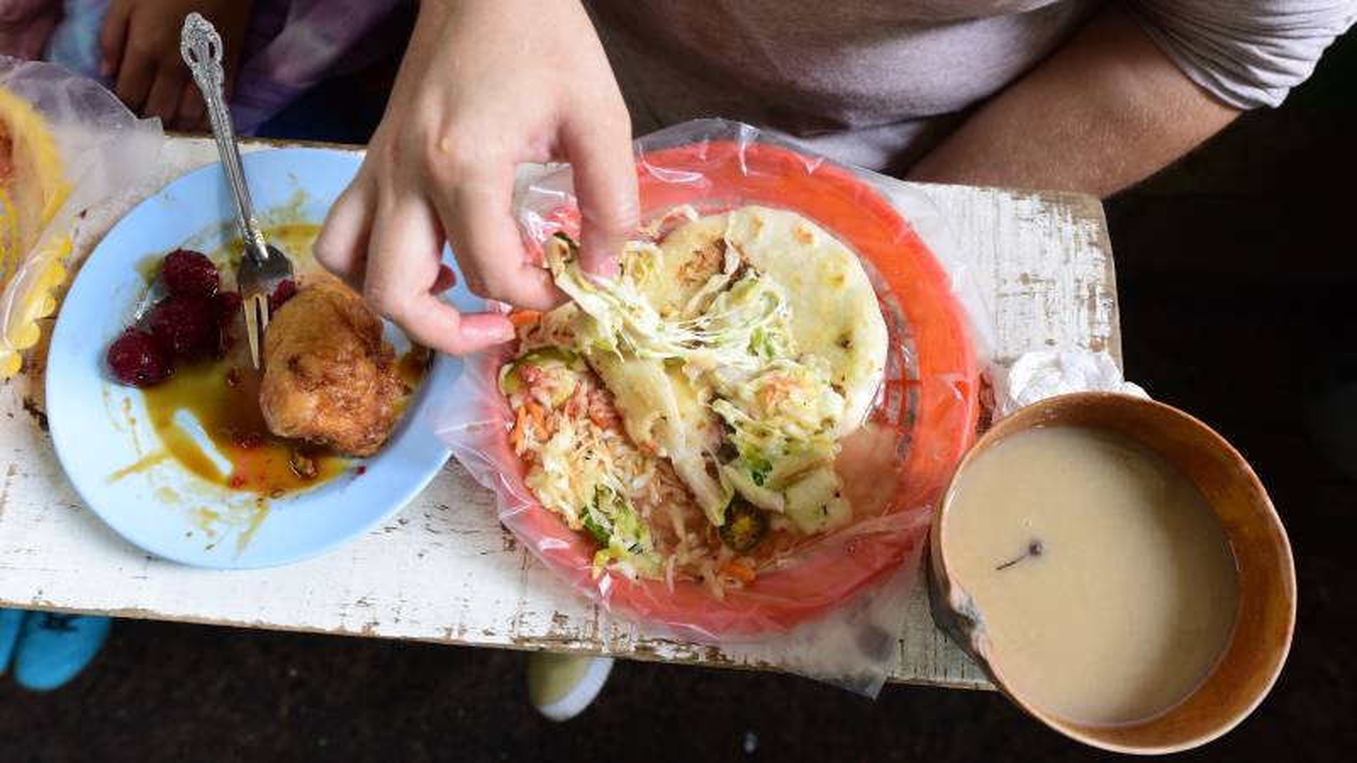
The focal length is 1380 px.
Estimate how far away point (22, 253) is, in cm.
74.3
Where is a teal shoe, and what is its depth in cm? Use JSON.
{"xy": [56, 648], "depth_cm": 105.9}
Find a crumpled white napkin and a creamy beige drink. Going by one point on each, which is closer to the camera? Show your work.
Crumpled white napkin: at (1055, 378), depth ≈ 68.9 cm
Creamy beige drink: at (1091, 572), depth ≈ 61.1 cm
Depths: 61.1 < 68.9
Closer: creamy beige drink
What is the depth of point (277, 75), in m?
0.885
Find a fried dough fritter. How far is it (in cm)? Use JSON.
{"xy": [329, 372], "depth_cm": 69.1}
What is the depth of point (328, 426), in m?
0.685
